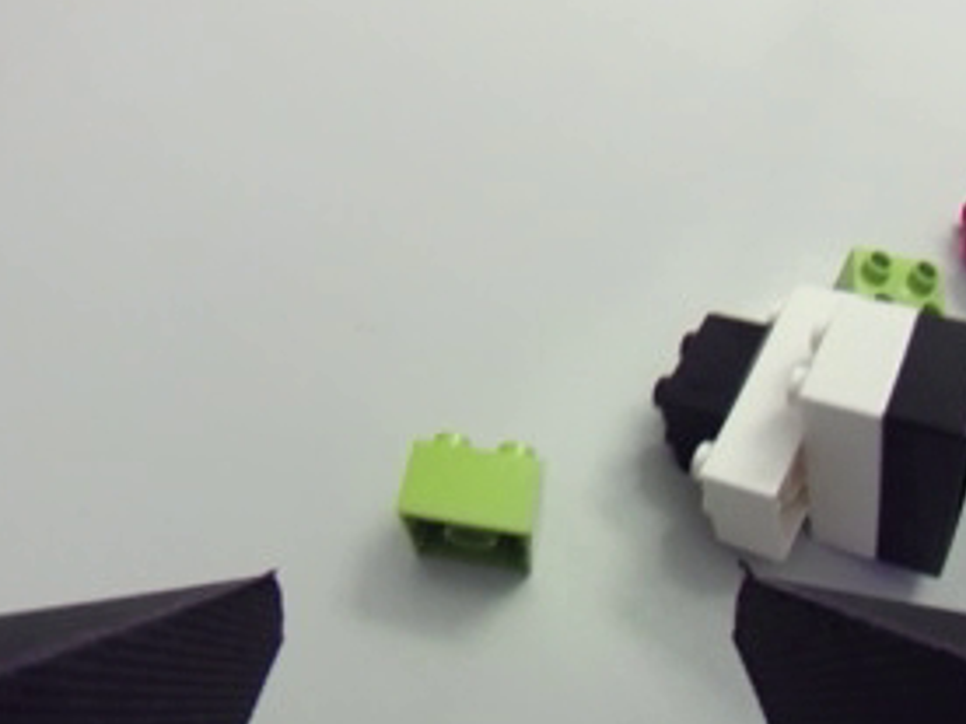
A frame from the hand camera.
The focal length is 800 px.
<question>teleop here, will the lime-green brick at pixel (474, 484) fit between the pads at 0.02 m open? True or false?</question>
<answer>False</answer>
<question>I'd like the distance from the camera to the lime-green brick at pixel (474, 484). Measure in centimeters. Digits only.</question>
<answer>18.2</answer>
